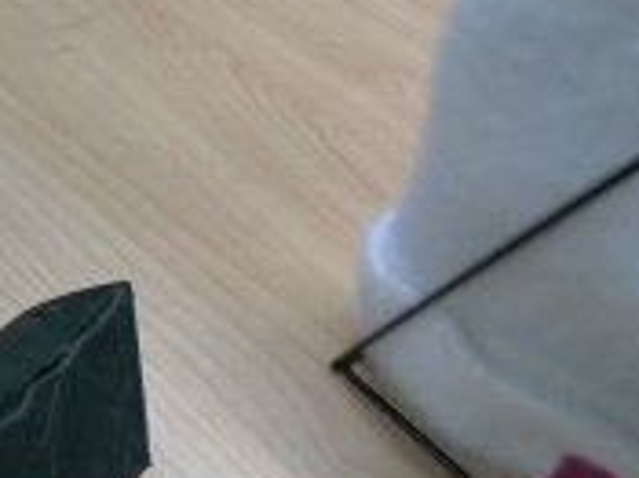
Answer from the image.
How far off is the surface at [293, 114] from whoever took this picture?
Options: 11in | 7in | 17in
17in
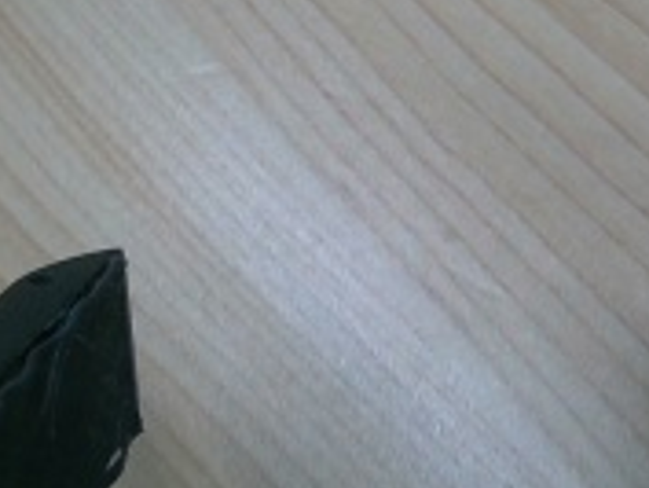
How far off is the surface at [60, 394] from whoever took this picture?
Options: 3in | 6in
3in
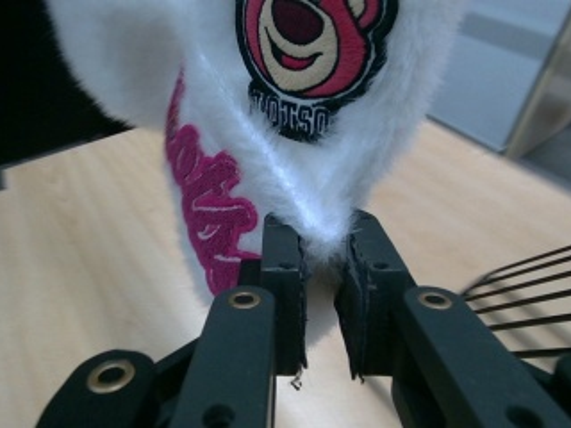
How far off is the surface at [77, 284] from whoever took this picture?
Options: 13in | 20in
13in
